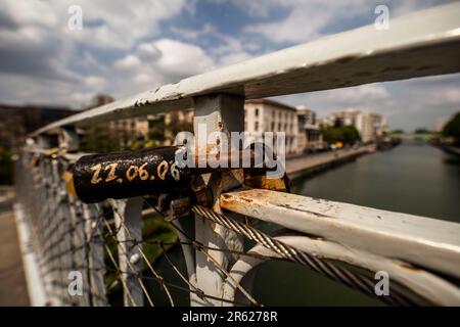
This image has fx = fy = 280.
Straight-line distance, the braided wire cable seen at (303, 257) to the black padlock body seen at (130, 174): 12.2 centimetres.
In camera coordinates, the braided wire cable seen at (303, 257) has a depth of 17.5 centimetres.
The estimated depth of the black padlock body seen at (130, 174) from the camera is 18.4 centimetres.
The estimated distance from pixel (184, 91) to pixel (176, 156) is 4.5 centimetres.
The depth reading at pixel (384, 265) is 17.1 centimetres.
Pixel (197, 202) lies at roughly 18.7 centimetres from the camera.
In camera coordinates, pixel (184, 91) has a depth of 18.9 centimetres.
